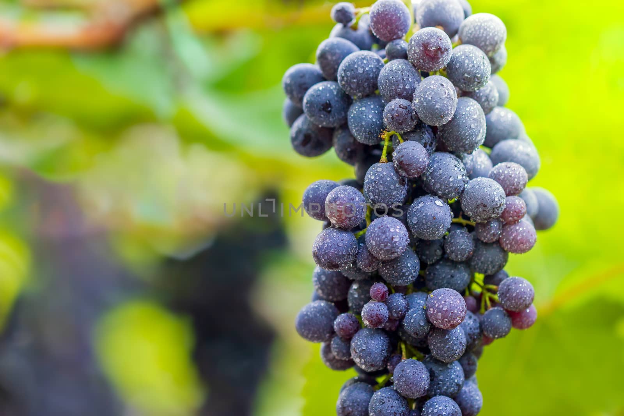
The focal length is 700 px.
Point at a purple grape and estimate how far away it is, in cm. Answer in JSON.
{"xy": [435, 100], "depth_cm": 20.6}
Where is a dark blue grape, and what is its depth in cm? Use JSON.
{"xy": [464, 127], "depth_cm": 21.6}
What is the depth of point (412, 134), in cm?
22.0
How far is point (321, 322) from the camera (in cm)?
23.6
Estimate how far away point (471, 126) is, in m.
0.22
